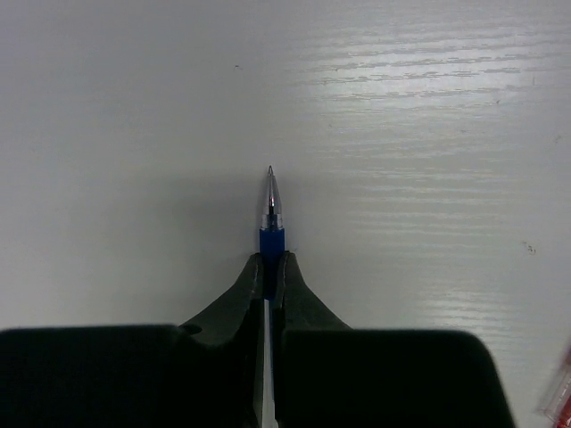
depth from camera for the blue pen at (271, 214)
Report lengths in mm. That's 140 mm.
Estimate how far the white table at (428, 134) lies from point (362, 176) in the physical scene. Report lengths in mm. It's about 29 mm.
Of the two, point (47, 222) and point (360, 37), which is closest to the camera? That's point (360, 37).
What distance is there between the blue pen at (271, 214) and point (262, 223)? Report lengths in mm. I'd say 6 mm.
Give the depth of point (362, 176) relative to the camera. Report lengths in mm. Looks like 138 mm.
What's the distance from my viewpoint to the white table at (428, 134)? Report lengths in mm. The camera is 132 mm from the white table at (428, 134).
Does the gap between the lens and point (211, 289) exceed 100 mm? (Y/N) Y
